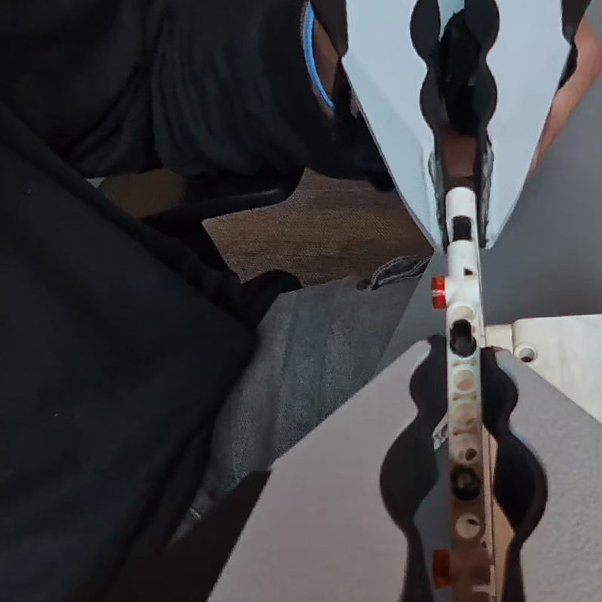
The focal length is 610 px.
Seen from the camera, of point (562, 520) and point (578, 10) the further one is point (578, 10).
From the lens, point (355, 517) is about 84 millimetres away.
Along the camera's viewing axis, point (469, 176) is 254 millimetres out.
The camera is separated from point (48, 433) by 381 millimetres.
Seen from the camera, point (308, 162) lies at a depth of 436 millimetres.
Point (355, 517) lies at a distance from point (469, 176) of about 198 millimetres.
